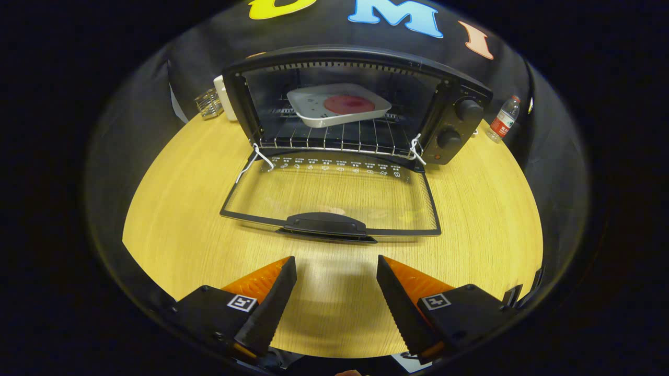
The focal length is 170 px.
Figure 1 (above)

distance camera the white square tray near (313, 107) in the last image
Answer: 9.4in
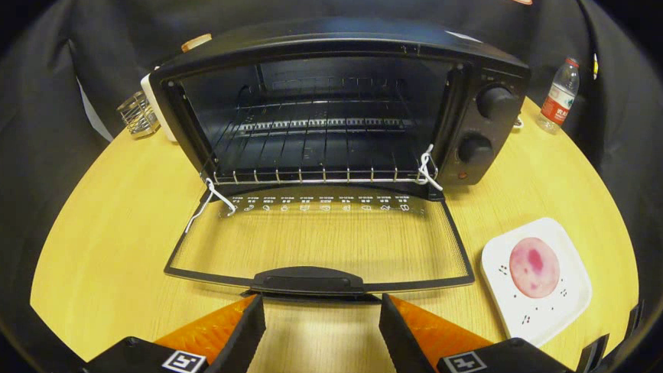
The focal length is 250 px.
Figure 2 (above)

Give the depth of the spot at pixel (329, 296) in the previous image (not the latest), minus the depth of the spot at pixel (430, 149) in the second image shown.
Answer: -3.2in
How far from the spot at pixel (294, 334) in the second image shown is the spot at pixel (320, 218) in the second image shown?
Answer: 5.7in
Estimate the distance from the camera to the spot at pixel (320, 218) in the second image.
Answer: 10.7in
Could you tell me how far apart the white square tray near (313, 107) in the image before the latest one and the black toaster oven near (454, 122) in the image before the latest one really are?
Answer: 8.4in
